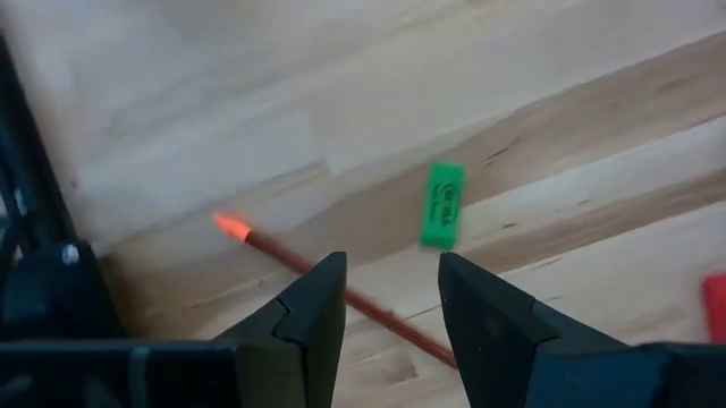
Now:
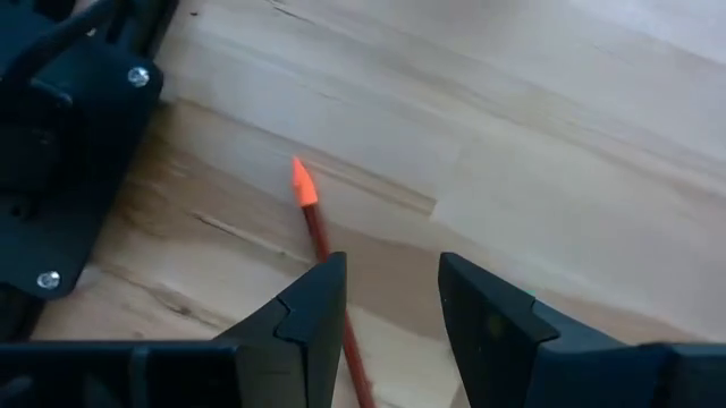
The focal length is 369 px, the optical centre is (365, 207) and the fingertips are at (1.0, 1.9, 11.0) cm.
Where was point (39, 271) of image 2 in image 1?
out of view
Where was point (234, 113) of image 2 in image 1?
[155, 222]
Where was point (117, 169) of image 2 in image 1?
[110, 322]
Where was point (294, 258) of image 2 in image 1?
[270, 278]
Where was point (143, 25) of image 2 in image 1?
[47, 219]
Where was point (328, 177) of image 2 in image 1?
[247, 207]
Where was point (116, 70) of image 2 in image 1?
[55, 263]
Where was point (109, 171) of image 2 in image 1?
[107, 328]
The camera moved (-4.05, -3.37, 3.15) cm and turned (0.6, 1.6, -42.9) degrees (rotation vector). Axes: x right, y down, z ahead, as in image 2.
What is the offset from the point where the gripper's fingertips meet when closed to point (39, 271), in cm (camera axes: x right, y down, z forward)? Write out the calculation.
Match in image 1: out of view, so can't triangulate
Depth by eye ≈ 17.4 cm
Right of the camera ≈ -15.6 cm
Down from the camera ≈ 3.1 cm
From the fingertips = (right, down, depth) − fingertips = (-15.6, 3.1, 17.4) − (1.0, 1.9, 11.0) = (-16.6, 1.2, 6.4) cm
Between the fingers? no
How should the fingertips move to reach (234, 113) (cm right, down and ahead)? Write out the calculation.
Match in image 1: (155, 222)
Lens distortion: small
With the camera's turn undone = (155, 222) rotated by (-0.6, -1.6, 42.9) degrees = (188, 73)
Disparity in x = 188 − 234 = -46 px
Pixels from centre = 188 − 365 = -177 px
Depth = (focal length × move right − pixels from centre × move ahead) / disparity = (369 × (-4.05) − (-177) × 3.15) / (-46) = (-1494.45 − (-557.55)) / (-46) = -936.9 / (-46) = 20.4 cm
Right of the camera = (x − centre x) × depth / focal length = (234 − 365) × 20.4 / 369 = -7.2 cm
Down from the camera = (y − centre y) × depth / focal length = (113 − 207) × 20.4 / 369 = -5.2 cm
From the fingertips = (right, down, depth) − fingertips = (-7.2, -5.2, 20.4) − (1.0, 1.9, 11.0) = (-8.2, -7.1, 9.4) cm
Between the fingers? no
